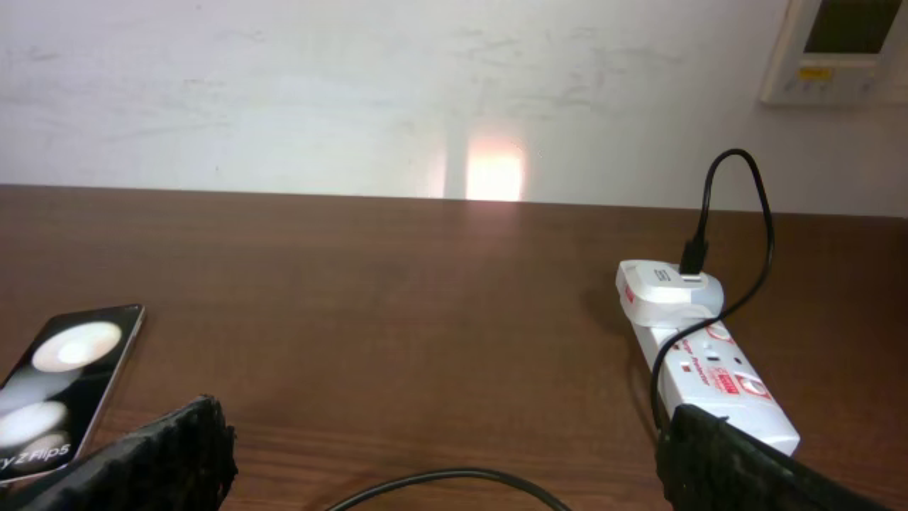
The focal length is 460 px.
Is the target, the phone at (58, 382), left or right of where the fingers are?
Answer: left
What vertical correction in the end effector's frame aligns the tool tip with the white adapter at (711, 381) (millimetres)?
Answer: 132 down
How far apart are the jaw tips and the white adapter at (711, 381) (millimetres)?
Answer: 277
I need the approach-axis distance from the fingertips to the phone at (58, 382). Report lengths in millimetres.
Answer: 181
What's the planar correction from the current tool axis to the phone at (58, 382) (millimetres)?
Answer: 277 left; 145 down
